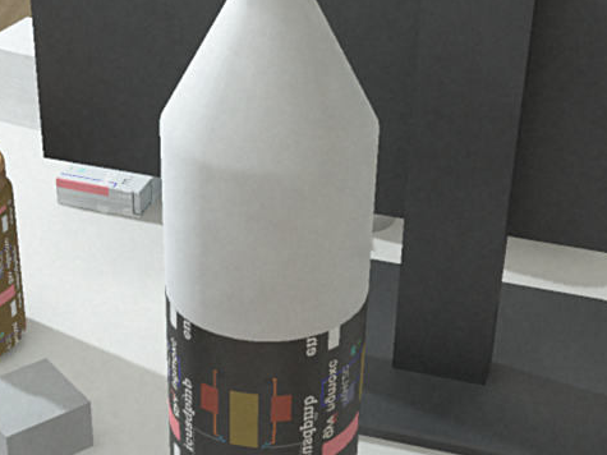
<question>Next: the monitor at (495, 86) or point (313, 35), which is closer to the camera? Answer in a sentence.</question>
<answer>That's point (313, 35).</answer>
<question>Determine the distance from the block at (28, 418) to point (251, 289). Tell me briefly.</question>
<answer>Approximately 215mm.</answer>
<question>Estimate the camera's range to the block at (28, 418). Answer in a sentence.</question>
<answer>It's 674mm away.</answer>
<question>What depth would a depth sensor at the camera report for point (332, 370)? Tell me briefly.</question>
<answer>547mm, roughly.</answer>
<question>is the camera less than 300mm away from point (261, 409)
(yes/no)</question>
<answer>no</answer>
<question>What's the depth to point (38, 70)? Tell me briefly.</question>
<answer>Somewhere near 754mm.</answer>
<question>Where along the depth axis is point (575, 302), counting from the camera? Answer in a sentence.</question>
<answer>I'd say 819mm.</answer>
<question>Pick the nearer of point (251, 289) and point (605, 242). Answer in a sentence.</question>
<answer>The nearer one is point (251, 289).</answer>
